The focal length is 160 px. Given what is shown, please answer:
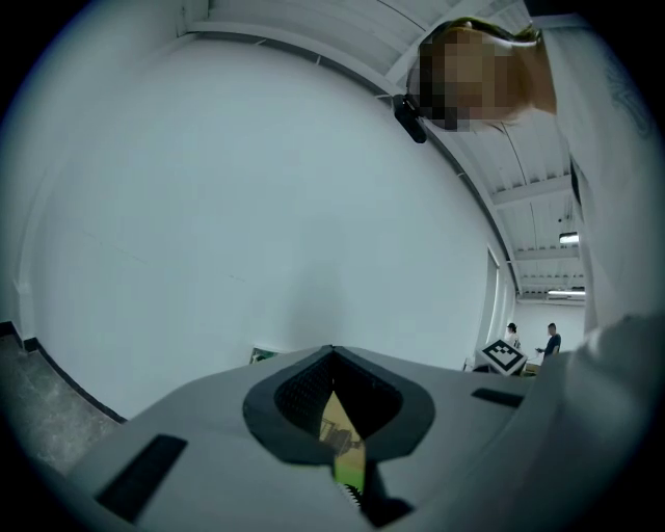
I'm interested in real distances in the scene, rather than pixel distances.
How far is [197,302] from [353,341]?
0.651 meters

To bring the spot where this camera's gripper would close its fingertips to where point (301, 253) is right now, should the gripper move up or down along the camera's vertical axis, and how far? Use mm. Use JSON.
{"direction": "up", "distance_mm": 113}

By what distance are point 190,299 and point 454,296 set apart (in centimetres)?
162.2

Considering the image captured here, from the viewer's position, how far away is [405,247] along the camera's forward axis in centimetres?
84.9

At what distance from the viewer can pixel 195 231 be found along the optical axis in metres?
0.457

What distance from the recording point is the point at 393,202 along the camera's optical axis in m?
0.840

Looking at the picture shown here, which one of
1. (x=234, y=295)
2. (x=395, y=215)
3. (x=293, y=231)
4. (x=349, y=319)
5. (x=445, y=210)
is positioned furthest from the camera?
(x=445, y=210)

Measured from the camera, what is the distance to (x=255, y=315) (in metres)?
0.526

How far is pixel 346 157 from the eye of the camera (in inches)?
29.00

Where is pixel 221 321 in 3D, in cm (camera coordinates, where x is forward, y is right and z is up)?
(47.8, -39.8, -19.2)

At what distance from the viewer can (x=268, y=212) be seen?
0.569m

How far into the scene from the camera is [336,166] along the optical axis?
705mm

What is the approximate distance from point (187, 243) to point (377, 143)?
1167 millimetres

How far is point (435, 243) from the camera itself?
3.244 feet

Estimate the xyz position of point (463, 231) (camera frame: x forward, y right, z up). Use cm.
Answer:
(124.7, 127.1, 35.9)

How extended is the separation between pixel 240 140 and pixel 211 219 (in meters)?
0.395

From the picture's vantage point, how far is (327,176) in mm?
683

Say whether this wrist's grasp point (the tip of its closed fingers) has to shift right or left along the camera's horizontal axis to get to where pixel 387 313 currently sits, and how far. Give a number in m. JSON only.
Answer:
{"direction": "right", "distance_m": 0.267}

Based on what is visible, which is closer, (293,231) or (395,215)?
(293,231)

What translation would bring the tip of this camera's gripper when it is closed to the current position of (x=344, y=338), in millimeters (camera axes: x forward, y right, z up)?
(548, 42, -257)

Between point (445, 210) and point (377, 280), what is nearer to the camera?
point (377, 280)

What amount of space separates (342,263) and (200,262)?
21.96 inches

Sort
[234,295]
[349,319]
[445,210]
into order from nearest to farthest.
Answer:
[234,295] → [349,319] → [445,210]

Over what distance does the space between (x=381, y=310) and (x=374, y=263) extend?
23.6cm

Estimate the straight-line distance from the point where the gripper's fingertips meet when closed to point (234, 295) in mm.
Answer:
536

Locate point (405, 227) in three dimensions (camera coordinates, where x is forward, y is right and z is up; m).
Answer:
(0.863, 0.429, 0.243)

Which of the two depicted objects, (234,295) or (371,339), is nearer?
(234,295)
